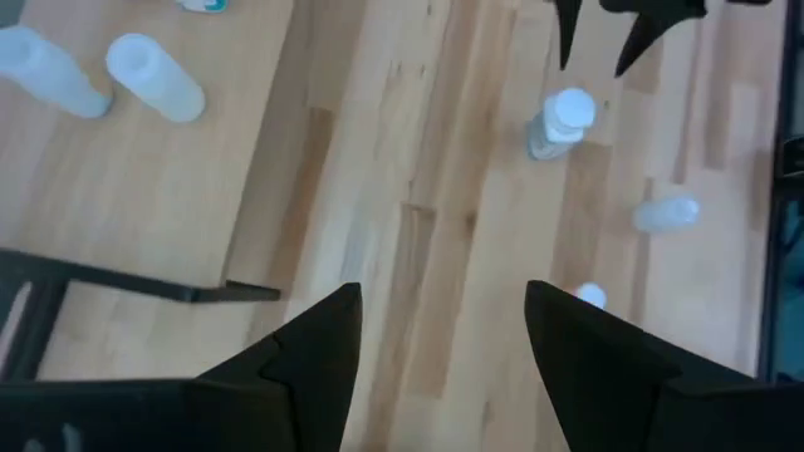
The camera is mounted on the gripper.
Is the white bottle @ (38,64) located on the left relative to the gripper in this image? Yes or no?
yes
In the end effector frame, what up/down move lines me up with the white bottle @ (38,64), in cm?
6.6 up
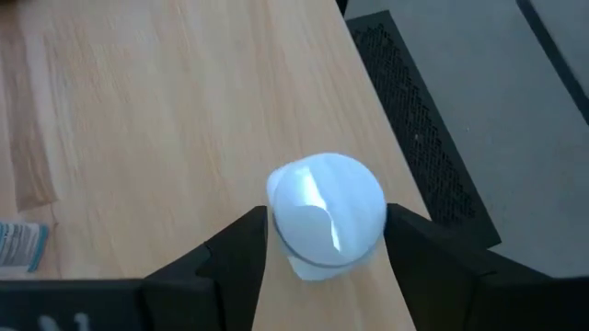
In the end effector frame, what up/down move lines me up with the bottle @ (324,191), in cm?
1.4 up
